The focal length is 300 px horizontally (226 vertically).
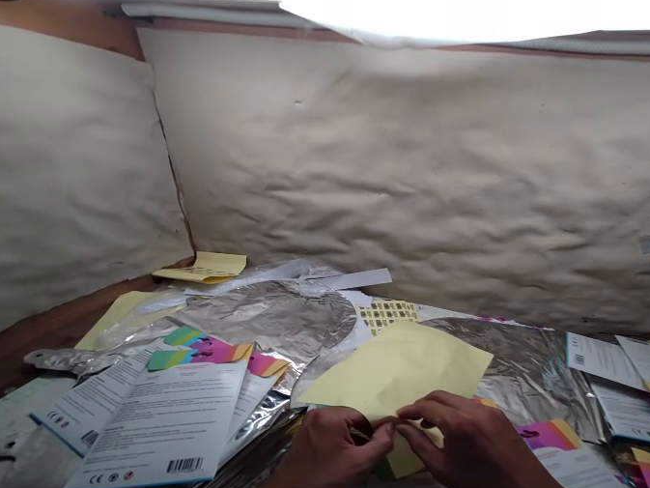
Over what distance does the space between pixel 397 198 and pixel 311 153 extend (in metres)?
0.175

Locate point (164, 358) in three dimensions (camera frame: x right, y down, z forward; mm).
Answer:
(-221, 211, 431)

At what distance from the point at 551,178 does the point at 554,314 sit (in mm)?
347

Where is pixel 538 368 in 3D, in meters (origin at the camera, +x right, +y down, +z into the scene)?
(0.363, 0.279, 0.439)

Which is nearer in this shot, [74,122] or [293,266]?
[74,122]

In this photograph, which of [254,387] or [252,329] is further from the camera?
[252,329]

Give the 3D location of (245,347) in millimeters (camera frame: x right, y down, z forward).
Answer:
(-112, 196, 430)

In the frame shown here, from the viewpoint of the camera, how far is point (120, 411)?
0.360 m

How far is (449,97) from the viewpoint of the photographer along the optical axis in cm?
42.4

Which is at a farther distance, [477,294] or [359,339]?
[477,294]

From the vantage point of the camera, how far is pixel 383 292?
635mm

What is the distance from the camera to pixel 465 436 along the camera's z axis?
0.640 ft

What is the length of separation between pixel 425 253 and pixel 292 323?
0.304 m

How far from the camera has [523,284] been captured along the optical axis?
510 millimetres

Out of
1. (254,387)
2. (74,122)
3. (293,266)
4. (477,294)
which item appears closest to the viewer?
(254,387)

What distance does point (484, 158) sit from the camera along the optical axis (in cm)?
44.6

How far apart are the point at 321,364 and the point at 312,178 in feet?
1.364

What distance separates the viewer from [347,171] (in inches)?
21.16

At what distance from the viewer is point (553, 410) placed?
13.98 inches

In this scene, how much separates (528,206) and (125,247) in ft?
2.277

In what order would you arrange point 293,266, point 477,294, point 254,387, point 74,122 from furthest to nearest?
1. point 293,266
2. point 477,294
3. point 74,122
4. point 254,387

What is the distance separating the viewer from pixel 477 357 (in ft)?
1.484

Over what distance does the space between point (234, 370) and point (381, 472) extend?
232 millimetres
